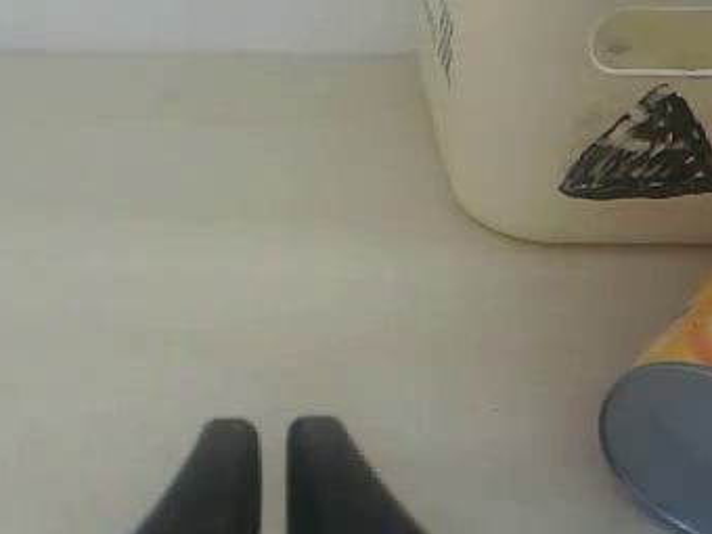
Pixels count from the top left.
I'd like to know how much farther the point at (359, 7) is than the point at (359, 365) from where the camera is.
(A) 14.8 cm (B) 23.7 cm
(B) 23.7 cm
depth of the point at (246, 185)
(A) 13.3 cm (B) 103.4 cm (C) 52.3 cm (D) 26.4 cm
(C) 52.3 cm
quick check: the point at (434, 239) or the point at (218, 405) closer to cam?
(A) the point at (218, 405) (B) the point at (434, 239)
(A) the point at (218, 405)
